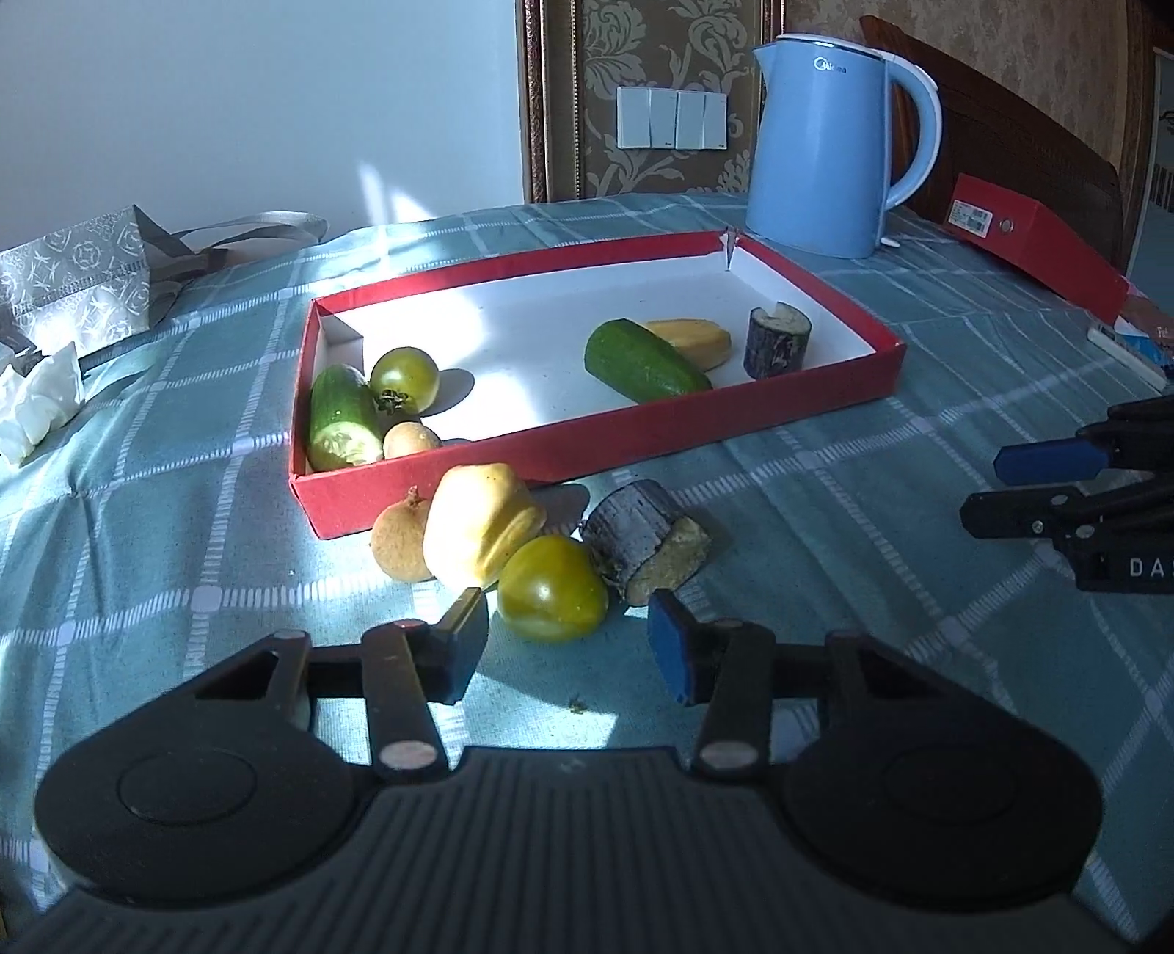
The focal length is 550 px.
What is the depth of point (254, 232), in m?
0.498
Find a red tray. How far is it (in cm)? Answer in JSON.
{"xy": [507, 323], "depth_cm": 33.4}
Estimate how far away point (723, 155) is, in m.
0.697
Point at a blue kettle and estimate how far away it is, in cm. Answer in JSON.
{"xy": [821, 194], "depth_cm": 45.2}
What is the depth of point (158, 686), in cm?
14.5
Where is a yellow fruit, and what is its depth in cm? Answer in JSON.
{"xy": [483, 514], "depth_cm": 16.7}
